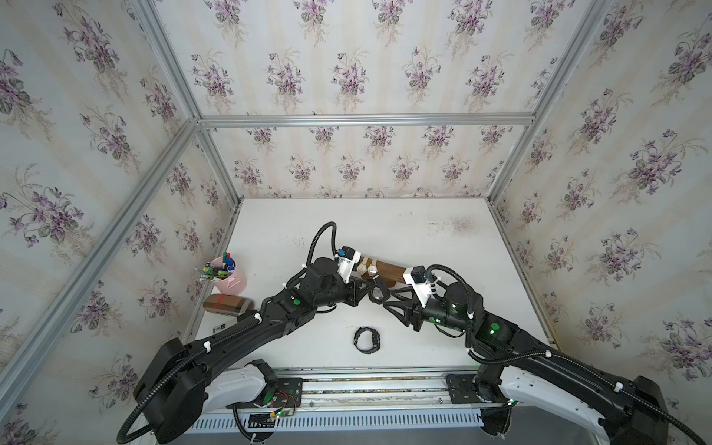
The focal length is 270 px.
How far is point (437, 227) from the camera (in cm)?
112.1
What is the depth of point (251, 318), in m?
0.518
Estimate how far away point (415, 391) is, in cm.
75.5
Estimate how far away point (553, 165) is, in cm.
91.7
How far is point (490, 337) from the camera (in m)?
0.546
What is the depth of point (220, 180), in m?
1.120
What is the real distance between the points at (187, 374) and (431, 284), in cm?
47.6
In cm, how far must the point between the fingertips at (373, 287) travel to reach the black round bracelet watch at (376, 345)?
17.5
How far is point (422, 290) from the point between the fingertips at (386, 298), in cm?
11.6
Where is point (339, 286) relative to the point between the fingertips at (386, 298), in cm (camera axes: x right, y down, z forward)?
-12.0, -3.6, -2.6
